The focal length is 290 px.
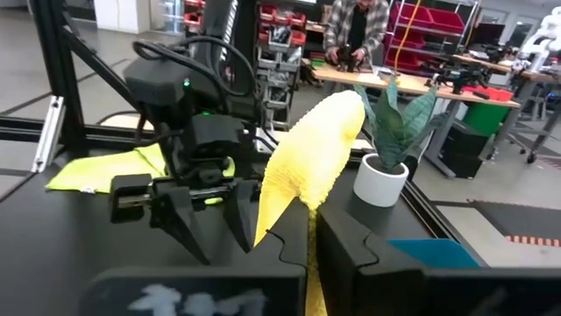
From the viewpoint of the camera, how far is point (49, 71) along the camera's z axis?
52.0cm

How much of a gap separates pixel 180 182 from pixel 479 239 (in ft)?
7.261

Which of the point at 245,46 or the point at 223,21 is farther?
the point at 245,46

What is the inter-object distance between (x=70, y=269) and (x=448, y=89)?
2.670 metres

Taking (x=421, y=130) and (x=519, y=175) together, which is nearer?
(x=421, y=130)

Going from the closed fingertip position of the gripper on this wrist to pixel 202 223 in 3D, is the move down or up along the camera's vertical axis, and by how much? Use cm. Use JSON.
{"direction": "down", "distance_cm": 8.4}

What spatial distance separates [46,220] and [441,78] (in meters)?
2.626

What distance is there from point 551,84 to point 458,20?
149.9 centimetres

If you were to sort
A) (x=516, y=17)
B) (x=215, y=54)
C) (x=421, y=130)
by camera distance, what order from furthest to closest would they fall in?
(x=516, y=17) → (x=421, y=130) → (x=215, y=54)

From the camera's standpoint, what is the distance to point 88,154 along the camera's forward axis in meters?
0.570

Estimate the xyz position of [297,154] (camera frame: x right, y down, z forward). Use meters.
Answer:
(0.006, -0.002, 0.107)

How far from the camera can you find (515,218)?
218.7 centimetres

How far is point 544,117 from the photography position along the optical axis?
3397 millimetres

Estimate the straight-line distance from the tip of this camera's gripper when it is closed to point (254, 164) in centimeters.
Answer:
54.5

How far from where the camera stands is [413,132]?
1.674ft

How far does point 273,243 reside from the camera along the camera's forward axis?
6.7 cm

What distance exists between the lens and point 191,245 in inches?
10.28

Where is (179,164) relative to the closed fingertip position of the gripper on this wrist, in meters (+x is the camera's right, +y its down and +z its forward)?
(-0.117, -0.013, 0.188)

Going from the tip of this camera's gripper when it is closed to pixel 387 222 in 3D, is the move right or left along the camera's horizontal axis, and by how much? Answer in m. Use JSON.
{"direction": "right", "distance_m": 0.194}

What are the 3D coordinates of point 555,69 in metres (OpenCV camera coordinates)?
(2.794, -0.910, 2.853)

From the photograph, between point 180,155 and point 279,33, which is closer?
point 180,155

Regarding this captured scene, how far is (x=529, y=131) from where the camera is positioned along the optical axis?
320.3cm

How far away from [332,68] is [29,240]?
2.260 meters

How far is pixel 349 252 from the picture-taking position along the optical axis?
0.208ft

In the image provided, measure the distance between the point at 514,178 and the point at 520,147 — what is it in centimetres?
120.2

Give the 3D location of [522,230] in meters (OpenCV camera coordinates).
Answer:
(1.773, 0.518, 2.047)

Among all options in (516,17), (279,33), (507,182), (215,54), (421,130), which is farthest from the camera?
(516,17)
